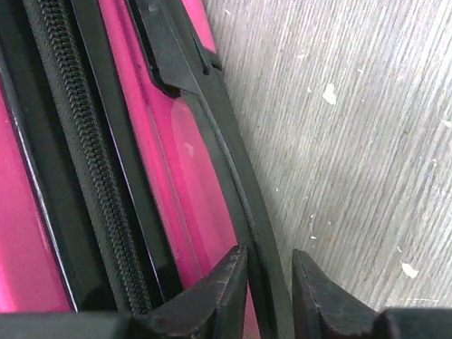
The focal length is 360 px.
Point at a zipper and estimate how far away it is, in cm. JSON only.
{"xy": [50, 14], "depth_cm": 12.2}
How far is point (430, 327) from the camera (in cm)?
3.4
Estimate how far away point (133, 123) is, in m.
0.15
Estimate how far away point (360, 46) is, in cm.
18.5
